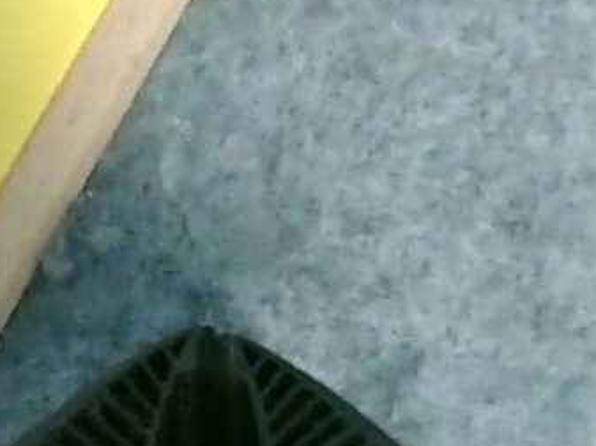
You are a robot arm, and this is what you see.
distance camera to pixel (167, 441) ... 10.5cm.
Euclidean distance pixel (160, 119) to pixel (515, 140) ... 6.2cm.
pixel (515, 140) depth from viewpoint ... 14.1cm.
camera range to pixel (496, 229) ... 13.9cm.
depth of pixel (52, 142) ... 12.9cm.
pixel (160, 119) distance from lens ... 13.8cm.
measured distance pixel (167, 441) to pixel (239, 25) ... 7.3cm.
